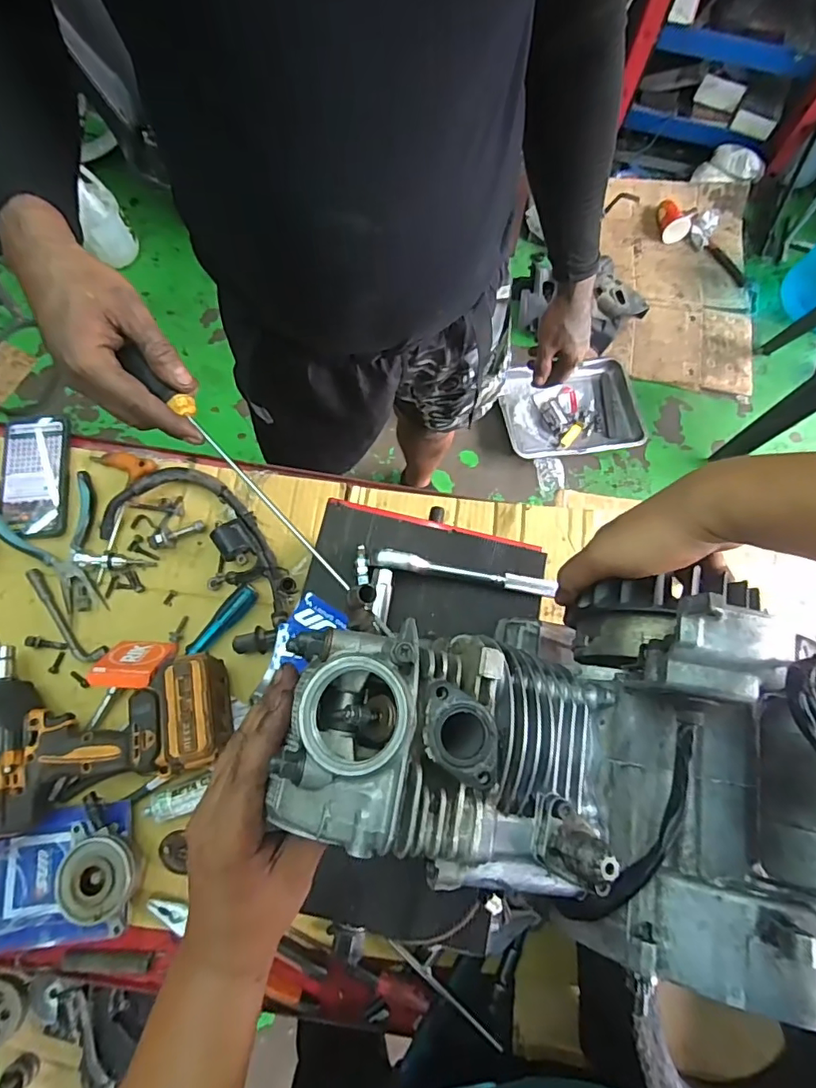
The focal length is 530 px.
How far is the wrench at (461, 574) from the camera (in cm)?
49.7
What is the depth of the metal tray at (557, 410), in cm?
148.4
